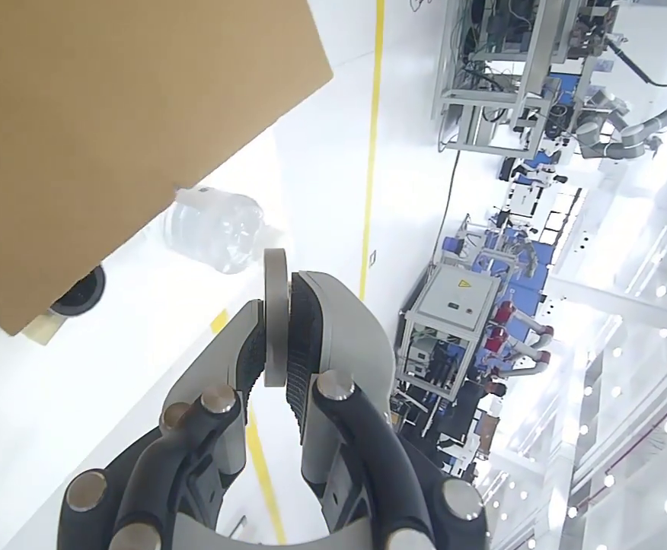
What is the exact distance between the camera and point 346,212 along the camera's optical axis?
2426 millimetres

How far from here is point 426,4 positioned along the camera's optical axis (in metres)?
2.512

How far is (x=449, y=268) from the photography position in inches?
190.71

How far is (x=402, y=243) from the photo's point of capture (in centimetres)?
374.2

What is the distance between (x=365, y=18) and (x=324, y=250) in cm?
126.6

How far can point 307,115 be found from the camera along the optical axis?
1.714 metres

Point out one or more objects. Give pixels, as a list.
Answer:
- thin gray disc (276, 271)

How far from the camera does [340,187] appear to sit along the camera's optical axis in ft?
7.321

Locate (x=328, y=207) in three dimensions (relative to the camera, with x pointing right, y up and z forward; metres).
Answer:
(-0.038, 0.350, 2.168)

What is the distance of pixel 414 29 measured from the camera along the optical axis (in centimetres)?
247.9

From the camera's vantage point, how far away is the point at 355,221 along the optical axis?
2.588 meters

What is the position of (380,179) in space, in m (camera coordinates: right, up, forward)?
(0.321, 0.637, 2.728)
